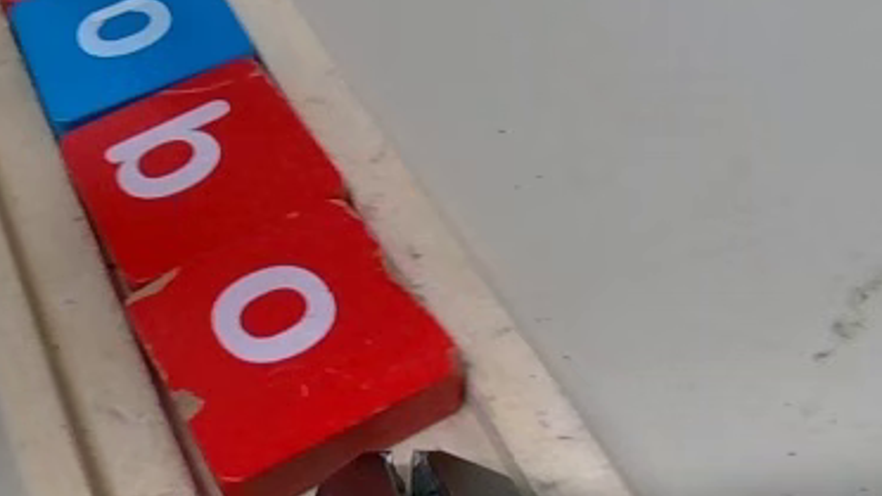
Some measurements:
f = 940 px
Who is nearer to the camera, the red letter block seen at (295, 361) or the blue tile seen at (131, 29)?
red letter block

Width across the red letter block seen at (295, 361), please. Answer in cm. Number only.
2.9

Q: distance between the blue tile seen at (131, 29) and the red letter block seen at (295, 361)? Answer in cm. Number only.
6.6

